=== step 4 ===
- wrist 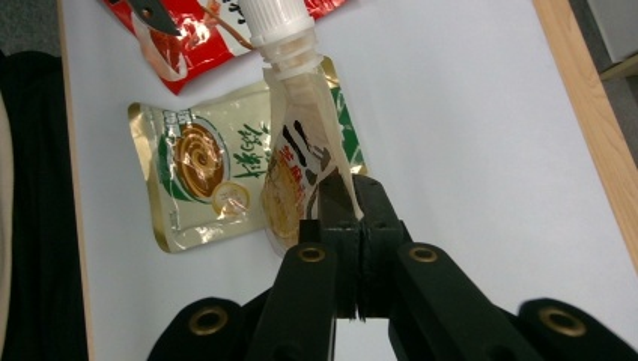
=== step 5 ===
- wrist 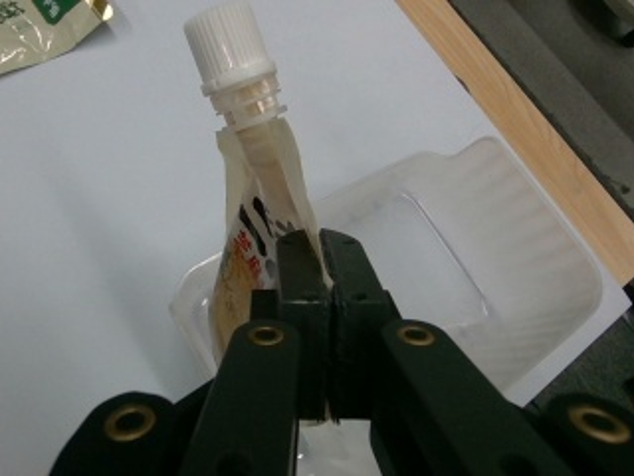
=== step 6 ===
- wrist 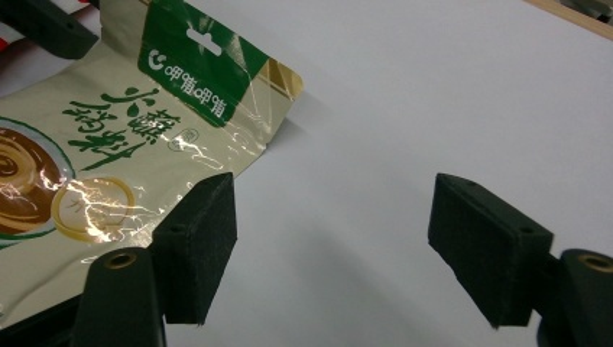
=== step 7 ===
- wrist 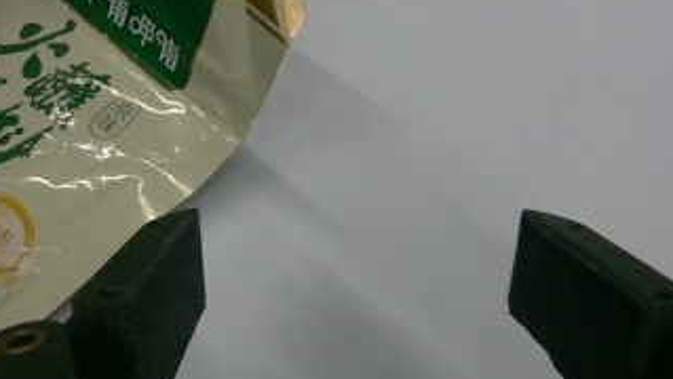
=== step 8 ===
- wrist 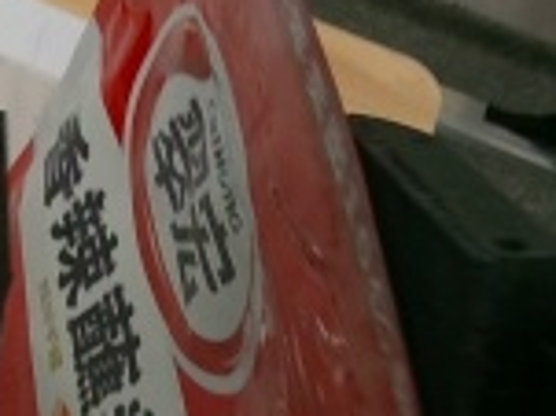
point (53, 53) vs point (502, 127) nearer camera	Point (53, 53).
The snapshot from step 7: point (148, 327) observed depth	6.7 centimeters.
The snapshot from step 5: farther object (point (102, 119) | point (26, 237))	Point (102, 119).
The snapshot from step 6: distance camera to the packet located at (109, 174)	14.1 centimeters.
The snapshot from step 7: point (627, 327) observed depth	7.0 centimeters.
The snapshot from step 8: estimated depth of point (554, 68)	142.6 centimeters.
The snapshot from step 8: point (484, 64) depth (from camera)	138.7 centimeters.
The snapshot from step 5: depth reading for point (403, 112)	39.9 centimeters.
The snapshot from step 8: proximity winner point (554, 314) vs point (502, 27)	Point (554, 314).
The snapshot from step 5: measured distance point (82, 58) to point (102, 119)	6.0 centimeters.
